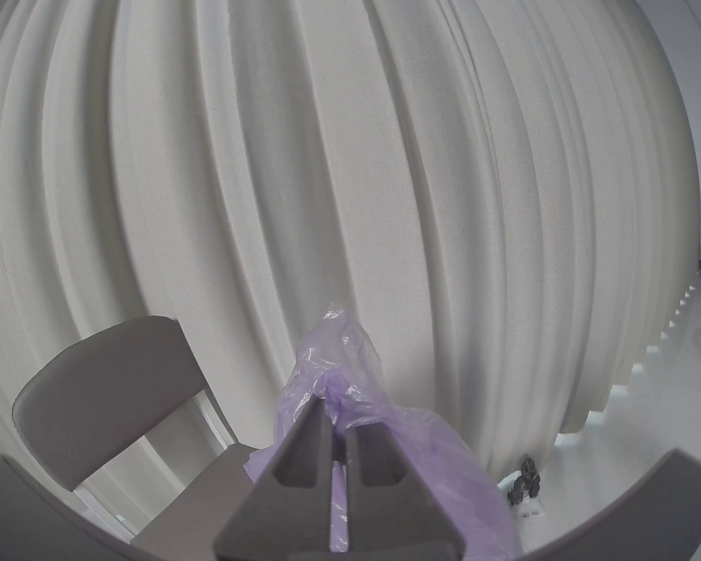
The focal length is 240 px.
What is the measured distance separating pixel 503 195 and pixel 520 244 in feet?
0.33

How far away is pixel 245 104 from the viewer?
0.913 feet

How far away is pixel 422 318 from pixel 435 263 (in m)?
0.12

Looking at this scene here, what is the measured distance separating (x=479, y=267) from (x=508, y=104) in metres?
0.32

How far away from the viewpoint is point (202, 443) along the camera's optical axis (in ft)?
1.68

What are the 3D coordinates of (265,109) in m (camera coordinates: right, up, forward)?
(-0.124, 0.255, 0.302)

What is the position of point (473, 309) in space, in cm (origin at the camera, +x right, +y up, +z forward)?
(24.3, -5.9, 45.8)

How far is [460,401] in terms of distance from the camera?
0.55 metres

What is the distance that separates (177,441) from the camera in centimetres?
46.0

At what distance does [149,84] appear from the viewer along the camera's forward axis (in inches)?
11.02

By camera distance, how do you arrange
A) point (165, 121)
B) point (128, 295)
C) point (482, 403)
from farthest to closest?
1. point (482, 403)
2. point (128, 295)
3. point (165, 121)

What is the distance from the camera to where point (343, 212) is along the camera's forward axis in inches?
16.61

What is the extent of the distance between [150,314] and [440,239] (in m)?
0.65

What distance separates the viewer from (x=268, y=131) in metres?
0.31

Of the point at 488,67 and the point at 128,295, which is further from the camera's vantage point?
the point at 128,295

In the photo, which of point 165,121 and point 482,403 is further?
point 482,403

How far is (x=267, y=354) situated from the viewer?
507 millimetres

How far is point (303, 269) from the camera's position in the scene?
1.230 ft

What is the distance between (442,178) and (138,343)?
0.66 metres

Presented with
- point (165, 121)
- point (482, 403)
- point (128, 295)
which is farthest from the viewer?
point (482, 403)

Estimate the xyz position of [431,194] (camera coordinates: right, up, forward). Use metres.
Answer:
(0.156, 0.163, 0.442)

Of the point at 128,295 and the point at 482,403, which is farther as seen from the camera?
the point at 482,403

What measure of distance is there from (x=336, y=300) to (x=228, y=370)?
0.905 ft
